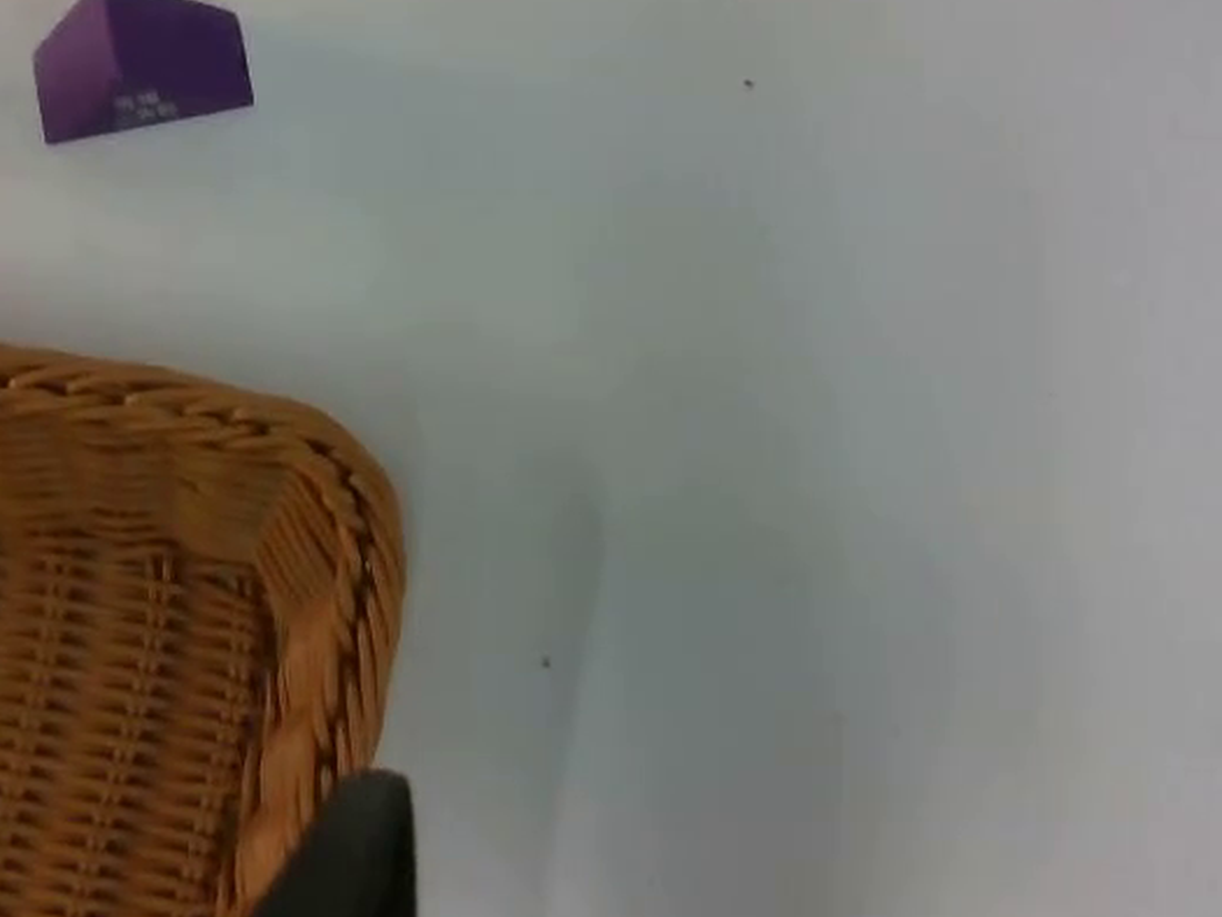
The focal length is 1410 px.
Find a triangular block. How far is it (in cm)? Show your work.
Pixel: (140, 61)
Edges: (33, 70), (241, 29)
Apparent size = √((241 - 33)² + (70 - 29)²) = 212 px
Actual size ≈ 5.9 cm
Depth = focal length × actual size / apparent size = 1410 × 5.9 / 212 = 39.2 cm
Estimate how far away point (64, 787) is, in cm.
35.4
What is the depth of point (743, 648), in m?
0.357
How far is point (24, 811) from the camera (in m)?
0.353
